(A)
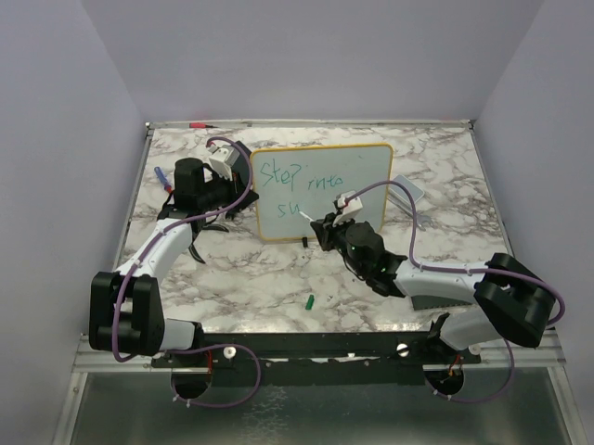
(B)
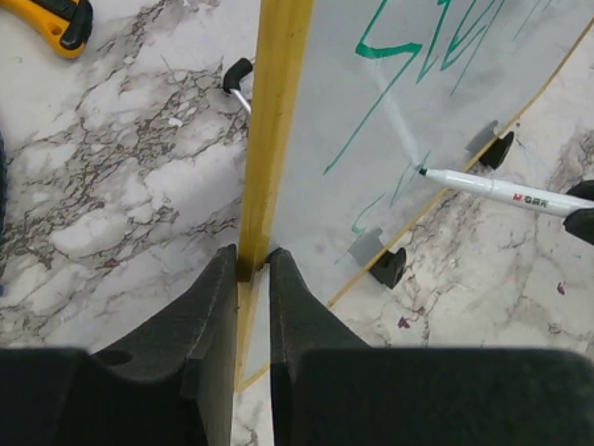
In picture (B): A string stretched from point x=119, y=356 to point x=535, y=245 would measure 0.400 m.
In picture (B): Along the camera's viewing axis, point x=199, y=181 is 0.309 m out.
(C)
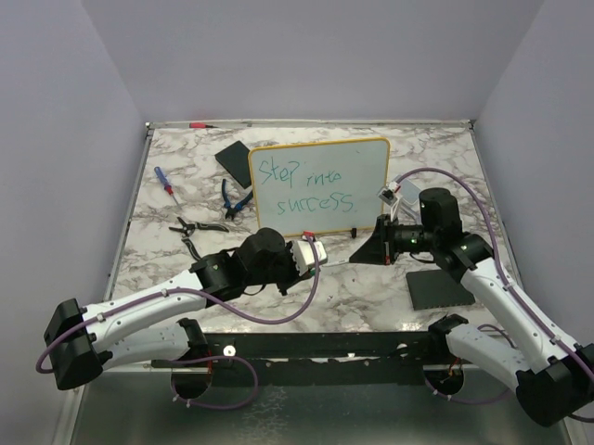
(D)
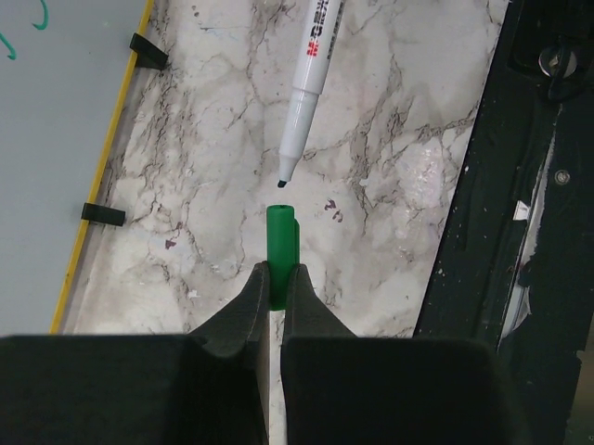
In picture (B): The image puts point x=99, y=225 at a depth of 0.281 m.
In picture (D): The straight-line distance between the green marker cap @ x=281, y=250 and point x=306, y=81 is 0.062 m.
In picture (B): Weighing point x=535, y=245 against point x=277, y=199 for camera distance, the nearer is point x=277, y=199.
